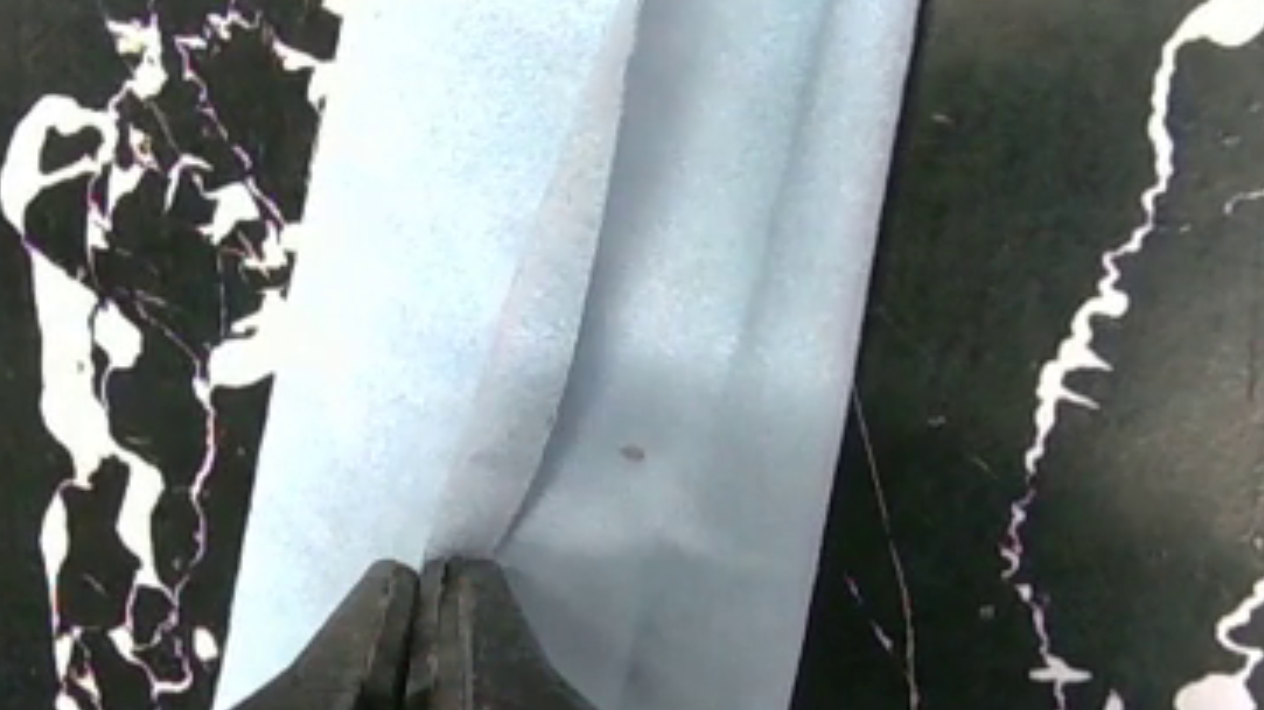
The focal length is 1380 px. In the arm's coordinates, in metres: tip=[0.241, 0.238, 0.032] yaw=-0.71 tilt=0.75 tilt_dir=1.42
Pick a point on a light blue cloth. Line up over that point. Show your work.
Light blue cloth: at (575, 309)
Where the gripper would land: (485, 537)
Error right in the picture ≈ 0.011 m
Error up in the picture ≈ 0.029 m
Picture right, in the arm's axes = (cos(yaw), sin(yaw)) = (cos(-0.71), sin(-0.71)) = (0.758, -0.652)
Picture up, in the arm's axes = (-sin(yaw), cos(yaw)) = (0.652, 0.758)
Move = error right × picture right + error up × picture up = 0.011 × (0.758, -0.652) + 0.029 × (0.652, 0.758) = (0.027, 0.015) m
Goal = tip + move = (0.241, 0.238) + (0.027, 0.015) = (0.268, 0.253) m
Distance to move = √(0.027² + 0.015²) = 0.031 m
Lined up to begin with (within 0.02 m)? 0.031 ≥ 0.02, so no
